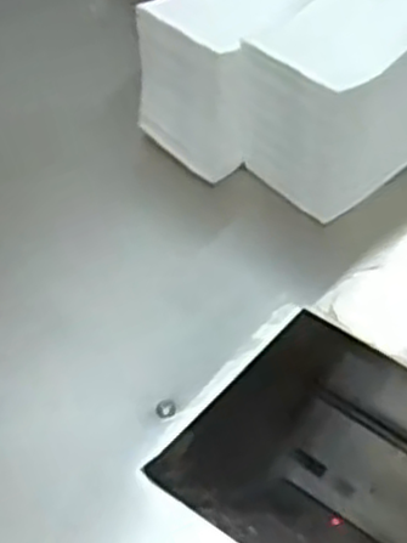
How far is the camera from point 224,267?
1.674 feet

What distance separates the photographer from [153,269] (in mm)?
512

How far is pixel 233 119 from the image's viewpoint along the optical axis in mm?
510

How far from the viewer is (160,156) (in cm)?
54.7

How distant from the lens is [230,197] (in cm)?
53.3

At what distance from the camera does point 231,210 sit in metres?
0.53

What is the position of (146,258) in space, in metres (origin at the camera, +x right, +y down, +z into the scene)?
(-0.032, -0.007, 0.516)

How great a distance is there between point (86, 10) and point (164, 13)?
17.6 cm

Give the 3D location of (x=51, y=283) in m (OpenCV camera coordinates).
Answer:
(-0.084, 0.007, 0.499)

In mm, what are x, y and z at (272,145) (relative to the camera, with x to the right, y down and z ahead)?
(38, -68, 503)

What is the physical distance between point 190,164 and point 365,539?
0.25 m

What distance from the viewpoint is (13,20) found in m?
0.64

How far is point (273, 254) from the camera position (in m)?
0.51

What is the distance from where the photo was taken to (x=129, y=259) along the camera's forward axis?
1.688 feet
